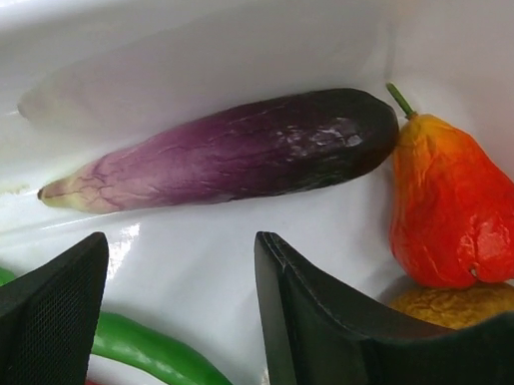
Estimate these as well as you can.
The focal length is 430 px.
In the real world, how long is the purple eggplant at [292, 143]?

17cm

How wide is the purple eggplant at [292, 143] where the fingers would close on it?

4cm

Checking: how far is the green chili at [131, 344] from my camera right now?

21cm

